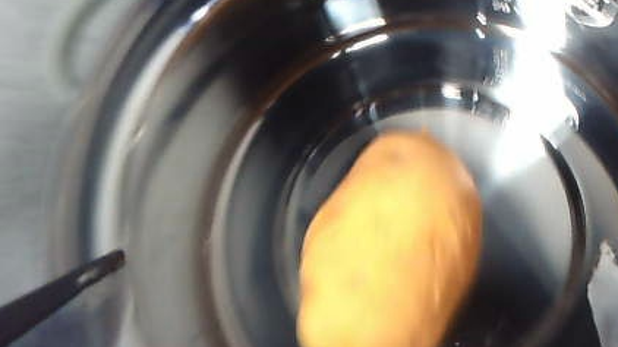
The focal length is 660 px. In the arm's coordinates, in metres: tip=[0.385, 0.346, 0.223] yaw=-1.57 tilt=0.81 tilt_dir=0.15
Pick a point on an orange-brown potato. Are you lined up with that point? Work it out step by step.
Orange-brown potato: at (388, 254)
Going straight down, the gripper lands at: (402, 337)
Error right in the image ≈ -0.004 m
Error up in the image ≈ 0.027 m
Image right, in the arm's axes = (cos(yaw), sin(yaw)) = (cos(-1.57), sin(-1.57)) = (0.001, -1.000)
Image up, in the arm's axes = (-sin(yaw), cos(yaw)) = (1.000, 0.001)
Move = error right × image right + error up × image up = -0.004 × (0.001, -1.000) + 0.027 × (1.000, 0.001) = (0.027, 0.004) m
New position = tip + move = (0.385, 0.346) + (0.027, 0.004) = (0.412, 0.350) m
Length of the move = √(0.027² + 0.004²) = 0.027 m
Lined up (within 0.02 m)? 0.027 ≥ 0.02, so no
